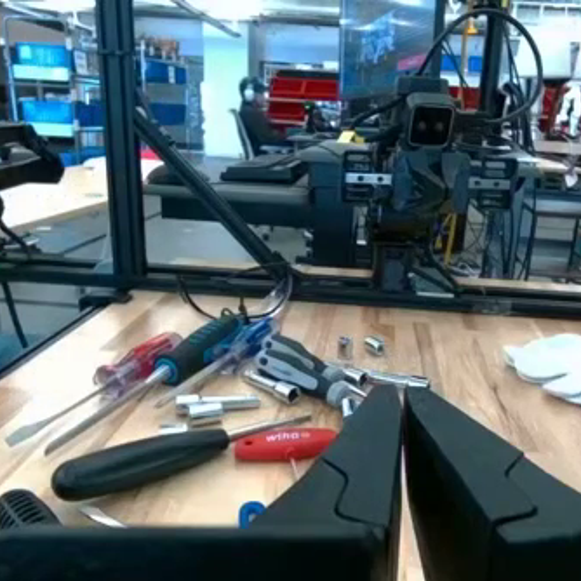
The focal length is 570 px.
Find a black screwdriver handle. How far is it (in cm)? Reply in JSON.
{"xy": [120, 468], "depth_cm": 35.2}
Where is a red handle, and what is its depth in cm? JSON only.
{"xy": [282, 444], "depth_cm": 39.3}
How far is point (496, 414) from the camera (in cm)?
46.5
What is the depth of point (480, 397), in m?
0.486
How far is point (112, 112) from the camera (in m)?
0.654
